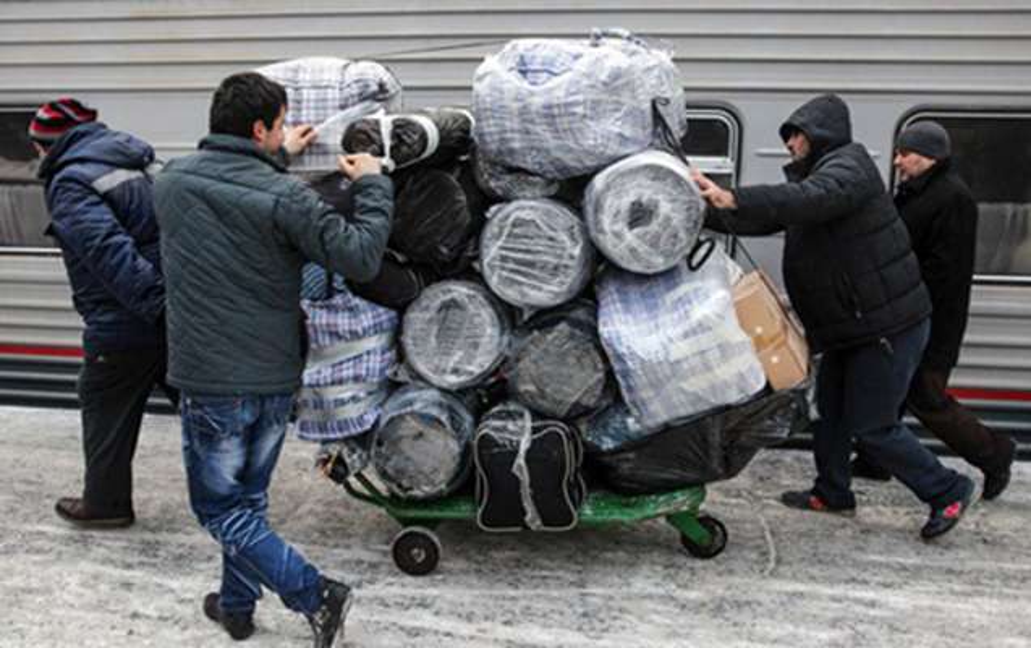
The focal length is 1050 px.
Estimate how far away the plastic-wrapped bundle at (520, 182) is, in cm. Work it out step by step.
Endpoints: (473, 158), (558, 191)
True size ≈ 32.3 cm
Apparent size = √((558 - 473)² + (191 - 158)²) = 91 px
Distance from the camera = focal length × true size / apparent size = 1050 × 32.3 / 91 = 372.7 cm
